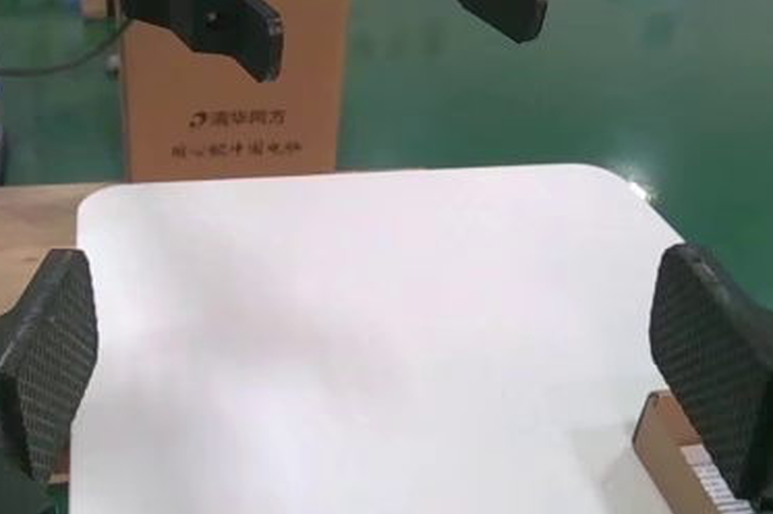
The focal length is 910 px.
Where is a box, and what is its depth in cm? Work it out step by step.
Position in the image: (218, 123)
Opposite edges: (123, 85), (342, 75)
Size in the image = √((342 − 123)² + (85 − 75)²) = 219 px
Real size ≈ 44.9 cm
Distance from the camera = focal length × real size / size in the image = 910 × 44.9 / 219 = 186.6 cm
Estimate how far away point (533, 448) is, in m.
0.647
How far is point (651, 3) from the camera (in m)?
4.064
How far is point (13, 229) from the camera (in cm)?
240.3
